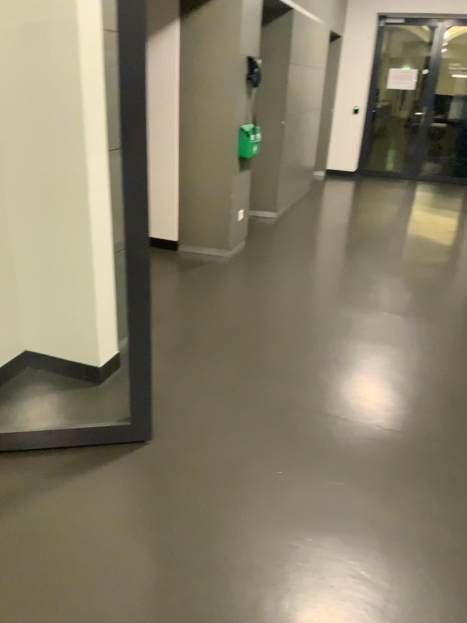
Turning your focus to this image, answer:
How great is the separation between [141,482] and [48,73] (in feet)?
5.45

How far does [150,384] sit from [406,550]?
4.49ft

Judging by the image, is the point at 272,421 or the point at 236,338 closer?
the point at 272,421

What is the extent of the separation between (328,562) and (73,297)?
1.59 meters

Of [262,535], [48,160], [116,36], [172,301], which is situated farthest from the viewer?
[172,301]

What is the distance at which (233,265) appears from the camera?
4.37m

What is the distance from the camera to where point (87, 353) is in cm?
261

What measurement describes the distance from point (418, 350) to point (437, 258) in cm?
191

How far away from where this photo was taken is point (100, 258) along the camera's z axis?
2.48 meters

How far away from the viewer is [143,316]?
197 centimetres

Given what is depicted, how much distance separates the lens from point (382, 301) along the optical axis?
3.76 m

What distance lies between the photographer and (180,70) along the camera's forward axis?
404 centimetres

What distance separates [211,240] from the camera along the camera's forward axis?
14.8 ft

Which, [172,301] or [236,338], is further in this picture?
[172,301]

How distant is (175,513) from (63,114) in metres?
1.63

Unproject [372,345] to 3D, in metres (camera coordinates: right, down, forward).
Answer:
(0.85, 0.25, 3.13)

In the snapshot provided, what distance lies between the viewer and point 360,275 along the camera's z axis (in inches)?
167

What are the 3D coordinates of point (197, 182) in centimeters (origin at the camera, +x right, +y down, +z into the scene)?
(-30, -103, 435)

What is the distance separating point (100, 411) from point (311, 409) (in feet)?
3.29

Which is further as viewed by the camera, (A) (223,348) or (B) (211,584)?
(A) (223,348)

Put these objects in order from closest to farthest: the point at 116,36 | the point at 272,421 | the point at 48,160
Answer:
the point at 116,36 < the point at 48,160 < the point at 272,421

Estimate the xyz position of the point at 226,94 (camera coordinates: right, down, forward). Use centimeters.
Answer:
(-5, -163, 402)

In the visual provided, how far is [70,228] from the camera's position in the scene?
2.32 metres
